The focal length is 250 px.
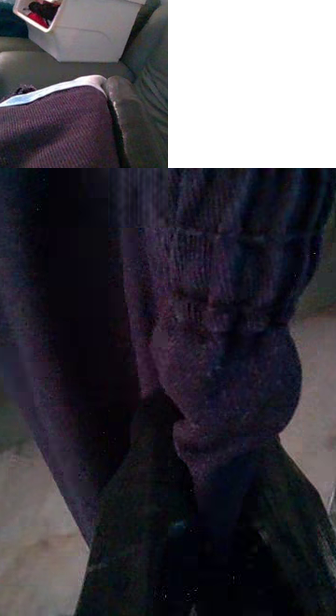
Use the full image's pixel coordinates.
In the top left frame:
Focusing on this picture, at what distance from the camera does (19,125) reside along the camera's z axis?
2.66 inches

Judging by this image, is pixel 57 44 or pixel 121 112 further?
pixel 57 44

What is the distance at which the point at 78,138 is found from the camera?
61 mm

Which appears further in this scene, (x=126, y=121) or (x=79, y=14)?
(x=79, y=14)

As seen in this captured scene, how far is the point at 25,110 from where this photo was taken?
2.79 inches

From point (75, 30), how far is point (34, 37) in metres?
0.195

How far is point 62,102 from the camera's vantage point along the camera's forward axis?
0.071 m

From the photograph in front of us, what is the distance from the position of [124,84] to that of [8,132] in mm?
38

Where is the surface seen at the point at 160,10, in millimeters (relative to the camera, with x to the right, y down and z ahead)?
(290, -278, 943)

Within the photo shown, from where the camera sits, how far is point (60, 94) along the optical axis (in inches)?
2.90

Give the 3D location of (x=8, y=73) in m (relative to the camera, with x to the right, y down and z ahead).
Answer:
(-0.230, -0.031, 0.750)

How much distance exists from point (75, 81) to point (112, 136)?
23mm

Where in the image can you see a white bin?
(79,20)

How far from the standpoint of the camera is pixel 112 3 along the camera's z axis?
0.826 meters

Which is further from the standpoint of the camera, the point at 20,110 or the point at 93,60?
the point at 93,60

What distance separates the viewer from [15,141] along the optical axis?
0.064m

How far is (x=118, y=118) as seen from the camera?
6.8 cm

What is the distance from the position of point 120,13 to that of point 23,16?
13.93 inches
